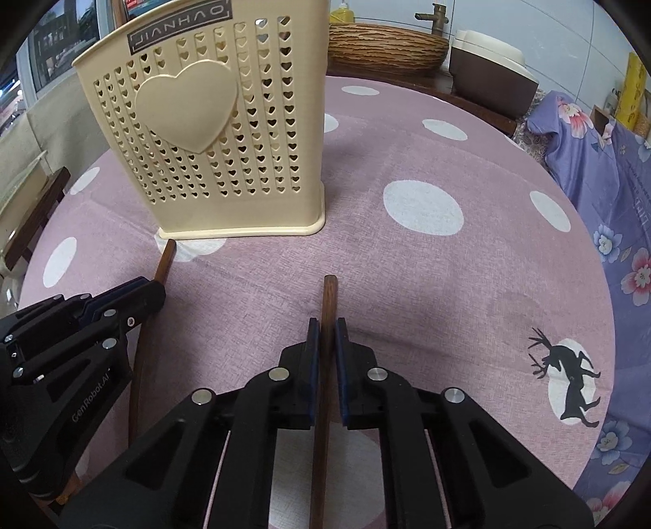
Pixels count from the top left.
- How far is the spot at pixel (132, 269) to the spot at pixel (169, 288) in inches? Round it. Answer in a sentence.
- Measured in 3D, the distance from the spot at pixel (132, 269) to the spot at pixel (169, 288) is 2 inches.
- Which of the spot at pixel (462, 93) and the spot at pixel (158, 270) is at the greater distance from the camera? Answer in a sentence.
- From the camera's viewpoint, the farther of the spot at pixel (462, 93) and the spot at pixel (158, 270) is the spot at pixel (462, 93).
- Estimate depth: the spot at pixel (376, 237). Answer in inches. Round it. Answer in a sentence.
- Relative to the camera, the spot at pixel (376, 237) sits at a depth of 7 inches.
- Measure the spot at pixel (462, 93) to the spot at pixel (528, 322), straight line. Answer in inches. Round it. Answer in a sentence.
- Between the spot at pixel (462, 93) and the spot at pixel (528, 322), the distance is 22 inches.
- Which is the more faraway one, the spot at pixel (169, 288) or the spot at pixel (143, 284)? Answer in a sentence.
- Of the spot at pixel (169, 288) and the spot at pixel (143, 284), the one sitting further away is the spot at pixel (169, 288).
